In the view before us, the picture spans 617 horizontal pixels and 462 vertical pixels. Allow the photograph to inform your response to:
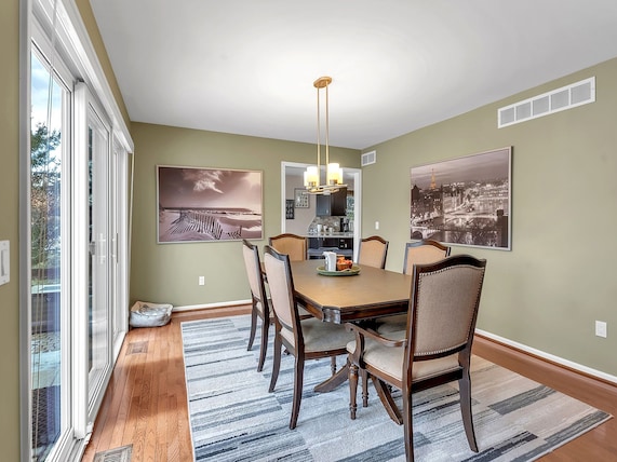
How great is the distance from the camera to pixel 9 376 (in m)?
0.90

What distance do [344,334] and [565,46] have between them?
248cm

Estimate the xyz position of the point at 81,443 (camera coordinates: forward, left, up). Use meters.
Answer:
(1.78, 1.19, -1.12)

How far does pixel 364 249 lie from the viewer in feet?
11.3

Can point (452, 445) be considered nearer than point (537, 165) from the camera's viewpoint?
Yes

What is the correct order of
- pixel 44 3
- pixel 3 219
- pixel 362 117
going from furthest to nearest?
pixel 362 117, pixel 44 3, pixel 3 219

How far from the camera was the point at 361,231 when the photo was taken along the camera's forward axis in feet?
17.6

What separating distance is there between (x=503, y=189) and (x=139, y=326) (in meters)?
4.06

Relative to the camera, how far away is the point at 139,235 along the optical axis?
4.06 metres

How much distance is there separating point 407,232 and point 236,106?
2626 millimetres

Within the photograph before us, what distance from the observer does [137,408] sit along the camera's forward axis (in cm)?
214

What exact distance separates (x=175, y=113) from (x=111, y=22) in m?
1.70

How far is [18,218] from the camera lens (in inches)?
37.4

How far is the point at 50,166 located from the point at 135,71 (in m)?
1.55

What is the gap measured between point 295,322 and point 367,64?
1960 mm

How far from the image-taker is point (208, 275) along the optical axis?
4.40 meters

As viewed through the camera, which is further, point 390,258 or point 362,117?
point 390,258

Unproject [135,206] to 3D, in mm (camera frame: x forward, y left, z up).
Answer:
(4033, 2065, 292)

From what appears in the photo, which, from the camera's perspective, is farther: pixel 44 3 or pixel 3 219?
pixel 44 3

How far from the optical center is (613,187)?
2360 millimetres

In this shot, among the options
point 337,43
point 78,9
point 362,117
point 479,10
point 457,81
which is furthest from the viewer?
point 362,117

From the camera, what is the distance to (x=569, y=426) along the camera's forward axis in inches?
73.2

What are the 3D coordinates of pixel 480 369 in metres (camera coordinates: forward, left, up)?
(2.61, -1.39, -1.12)
